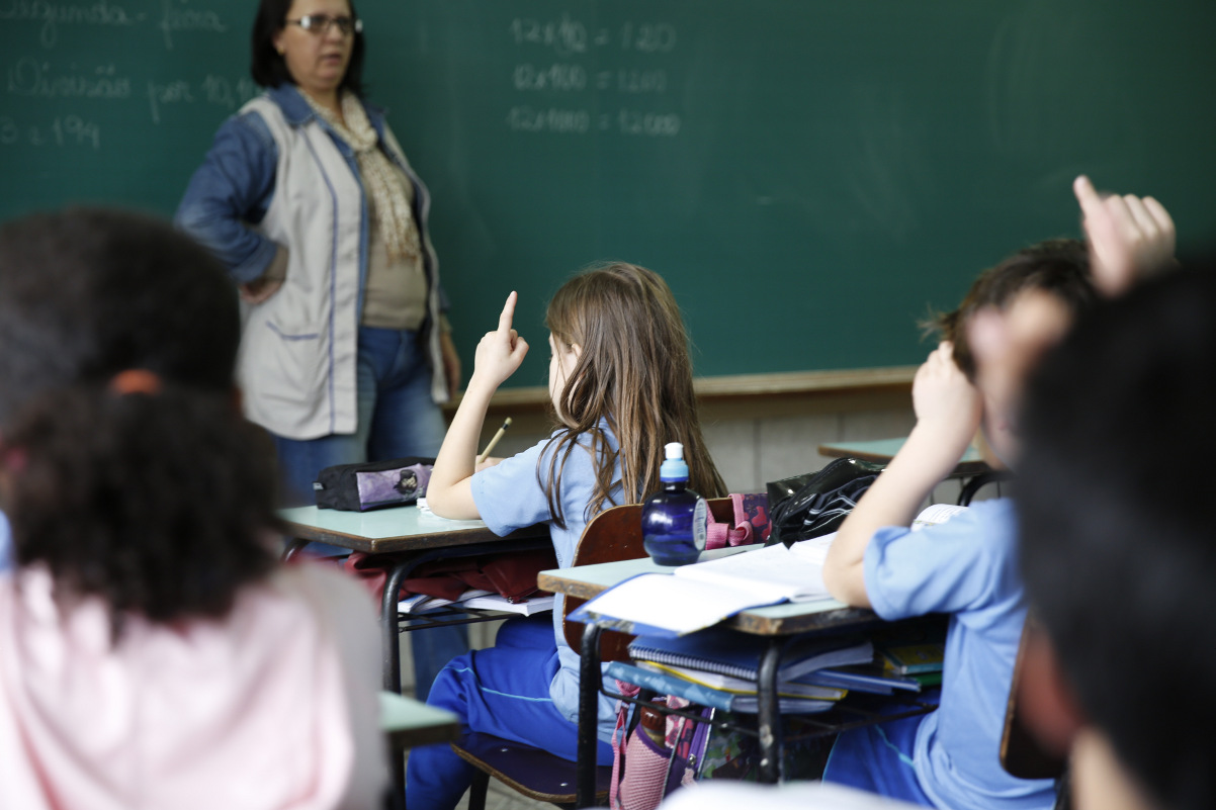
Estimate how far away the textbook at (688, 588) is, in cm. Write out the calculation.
Opposite edges: (575, 619), (822, 563)
Real size ≈ 37.1 cm
Size in pixels = √((822 − 575)² + (619 − 563)²) = 253 px
Focal length ≈ 3150 px
Depth = focal length × real size ÷ size in pixels = 3150 × 37.1 ÷ 253 = 461.9 cm
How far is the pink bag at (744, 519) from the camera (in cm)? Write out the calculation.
Opposite edges: (707, 523), (770, 523)
Real size ≈ 10.2 cm
Size in pixels = 770 − 707 = 63 px
Depth = focal length × real size ÷ size in pixels = 3150 × 10.2 ÷ 63 = 510.0 cm
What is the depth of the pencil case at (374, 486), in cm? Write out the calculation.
Opposite edges: (314, 489), (430, 476)
Real size ≈ 19.9 cm
Size in pixels = √((430 − 314)² + (489 − 476)²) = 117 px
Depth = focal length × real size ÷ size in pixels = 3150 × 19.9 ÷ 117 = 535.8 cm
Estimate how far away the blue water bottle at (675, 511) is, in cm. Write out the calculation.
Opposite edges: (674, 442), (674, 565)
Real size ≈ 18.9 cm
Size in pixels = 565 − 442 = 123 px
Depth = focal length × real size ÷ size in pixels = 3150 × 18.9 ÷ 123 = 484.0 cm
